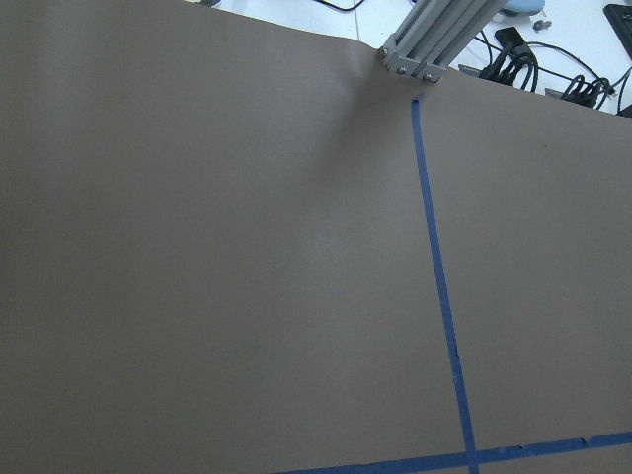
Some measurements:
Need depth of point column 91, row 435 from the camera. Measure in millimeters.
276 mm
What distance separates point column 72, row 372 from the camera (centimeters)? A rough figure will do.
28 cm
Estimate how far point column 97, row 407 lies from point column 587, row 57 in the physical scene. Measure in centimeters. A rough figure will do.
97 cm
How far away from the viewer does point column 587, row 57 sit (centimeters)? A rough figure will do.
86 cm
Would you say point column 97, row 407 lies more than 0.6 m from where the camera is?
no
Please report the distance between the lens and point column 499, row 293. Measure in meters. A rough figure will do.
0.44 m
